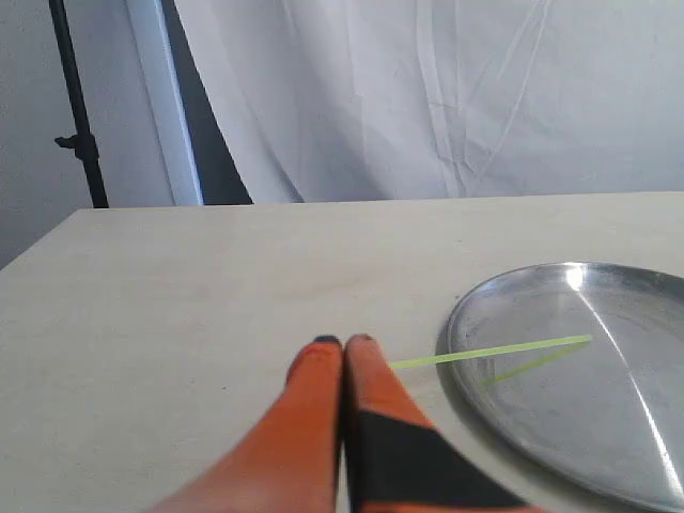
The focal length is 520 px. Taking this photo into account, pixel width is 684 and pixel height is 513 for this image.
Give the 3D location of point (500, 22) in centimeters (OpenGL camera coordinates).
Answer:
(23.0, 30.0, -75.8)

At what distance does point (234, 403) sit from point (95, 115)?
2.386 feet

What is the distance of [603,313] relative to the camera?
1.533 ft

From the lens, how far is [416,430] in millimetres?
79

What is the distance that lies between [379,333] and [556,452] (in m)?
0.17

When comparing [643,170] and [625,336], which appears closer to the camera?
[625,336]

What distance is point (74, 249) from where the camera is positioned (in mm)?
647

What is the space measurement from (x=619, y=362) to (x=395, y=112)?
51.2cm

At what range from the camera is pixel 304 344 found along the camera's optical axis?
0.45 m

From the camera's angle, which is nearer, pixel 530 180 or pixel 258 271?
pixel 258 271

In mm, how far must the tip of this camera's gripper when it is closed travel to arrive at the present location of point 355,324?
360

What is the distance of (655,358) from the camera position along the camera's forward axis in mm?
414

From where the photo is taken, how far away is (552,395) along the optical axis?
15.12 inches

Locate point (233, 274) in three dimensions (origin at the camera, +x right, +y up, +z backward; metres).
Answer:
(-0.115, -0.045, -0.568)

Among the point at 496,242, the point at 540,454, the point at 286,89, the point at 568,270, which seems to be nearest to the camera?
the point at 540,454

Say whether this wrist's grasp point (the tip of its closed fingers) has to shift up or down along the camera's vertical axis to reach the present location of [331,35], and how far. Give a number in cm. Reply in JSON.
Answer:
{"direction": "up", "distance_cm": 31.6}

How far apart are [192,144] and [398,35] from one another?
1.390 ft

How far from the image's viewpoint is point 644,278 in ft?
1.62

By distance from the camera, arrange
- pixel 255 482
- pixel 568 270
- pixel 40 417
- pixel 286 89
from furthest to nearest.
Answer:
1. pixel 286 89
2. pixel 568 270
3. pixel 40 417
4. pixel 255 482

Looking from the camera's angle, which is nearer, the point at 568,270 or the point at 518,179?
the point at 568,270

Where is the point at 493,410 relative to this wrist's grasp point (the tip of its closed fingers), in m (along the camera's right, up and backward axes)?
(0.105, -0.092, -0.248)

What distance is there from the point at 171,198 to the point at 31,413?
2.143ft

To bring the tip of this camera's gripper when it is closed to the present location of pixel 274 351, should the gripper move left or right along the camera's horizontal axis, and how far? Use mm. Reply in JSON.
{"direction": "left", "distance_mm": 57}

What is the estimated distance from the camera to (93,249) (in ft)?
2.11

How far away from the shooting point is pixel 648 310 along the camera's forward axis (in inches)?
18.36

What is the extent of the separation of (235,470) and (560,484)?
12.48 inches

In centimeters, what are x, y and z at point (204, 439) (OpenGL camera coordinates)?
(-9.3, -14.3, -36.7)
